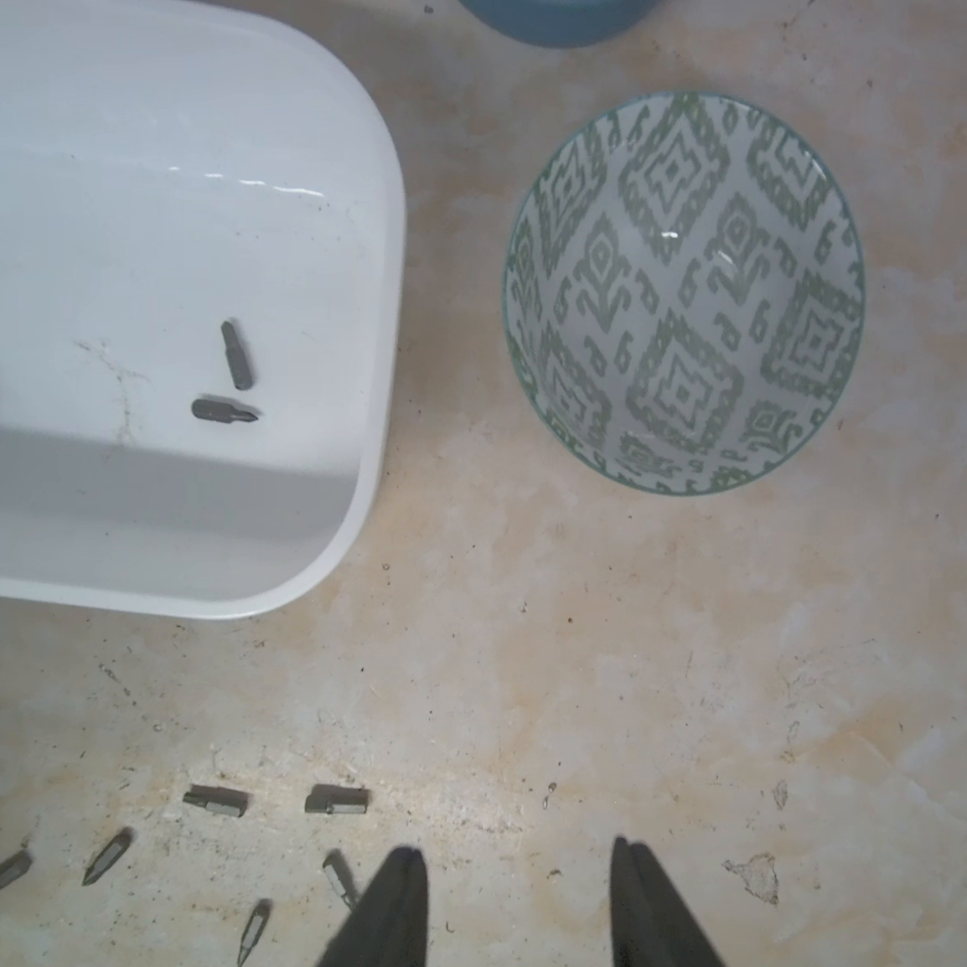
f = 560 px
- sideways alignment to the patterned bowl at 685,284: right 59 mm
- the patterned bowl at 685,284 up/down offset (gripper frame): up 68 mm
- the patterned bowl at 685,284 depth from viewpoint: 225 mm
